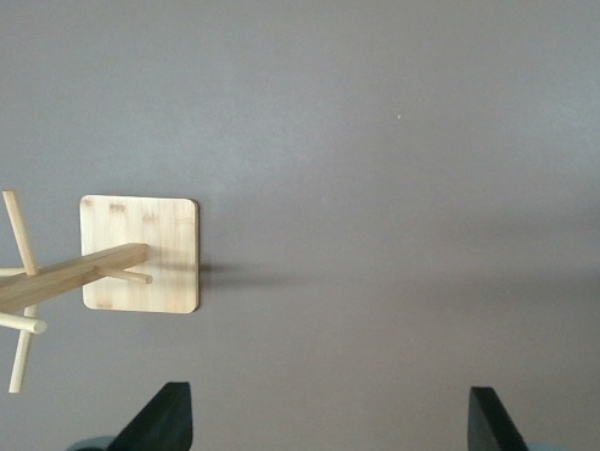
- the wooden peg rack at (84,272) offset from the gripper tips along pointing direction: 34.0 cm
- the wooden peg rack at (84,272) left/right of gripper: left
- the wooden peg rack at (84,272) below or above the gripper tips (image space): above
